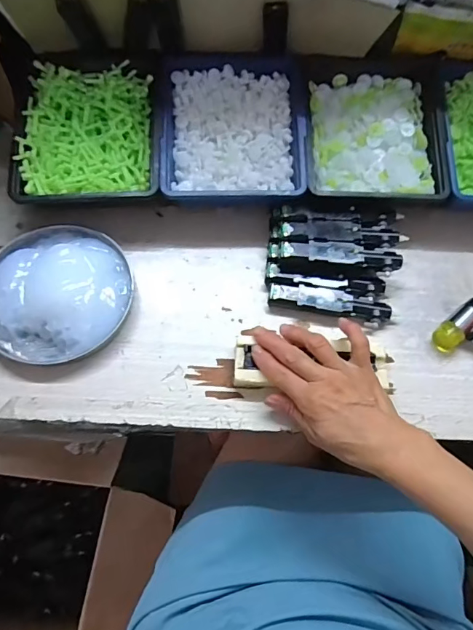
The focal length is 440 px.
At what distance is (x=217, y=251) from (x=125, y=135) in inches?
6.06

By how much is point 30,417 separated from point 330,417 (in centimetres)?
26.2

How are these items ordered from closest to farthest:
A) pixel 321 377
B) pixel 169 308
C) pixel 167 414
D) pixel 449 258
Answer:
pixel 321 377 < pixel 167 414 < pixel 169 308 < pixel 449 258

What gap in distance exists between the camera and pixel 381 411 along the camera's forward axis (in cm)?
34.9

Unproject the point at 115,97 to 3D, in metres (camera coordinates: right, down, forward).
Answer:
(-0.125, -0.225, 0.452)

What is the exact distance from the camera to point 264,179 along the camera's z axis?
1.477 feet

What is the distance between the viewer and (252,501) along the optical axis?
0.458 metres

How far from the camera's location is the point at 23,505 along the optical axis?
832mm

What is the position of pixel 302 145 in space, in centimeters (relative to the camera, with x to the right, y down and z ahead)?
(6.7, -17.3, 44.5)

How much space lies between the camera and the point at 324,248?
427 millimetres

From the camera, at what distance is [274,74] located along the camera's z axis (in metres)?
0.469

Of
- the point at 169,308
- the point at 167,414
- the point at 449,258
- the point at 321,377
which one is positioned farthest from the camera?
the point at 449,258

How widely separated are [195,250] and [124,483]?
0.590m

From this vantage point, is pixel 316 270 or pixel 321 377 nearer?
pixel 321 377

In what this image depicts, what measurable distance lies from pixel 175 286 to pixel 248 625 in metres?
0.303

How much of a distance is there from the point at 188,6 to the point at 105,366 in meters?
0.361

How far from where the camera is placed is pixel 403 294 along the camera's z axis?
45.2 centimetres

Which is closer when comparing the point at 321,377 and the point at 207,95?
the point at 321,377

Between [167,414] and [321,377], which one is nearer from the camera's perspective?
[321,377]

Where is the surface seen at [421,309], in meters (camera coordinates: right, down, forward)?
(0.190, -0.006, 0.447)

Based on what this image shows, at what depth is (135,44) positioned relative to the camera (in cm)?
44.5

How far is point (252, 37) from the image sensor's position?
452mm

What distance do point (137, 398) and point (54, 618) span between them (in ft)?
2.145
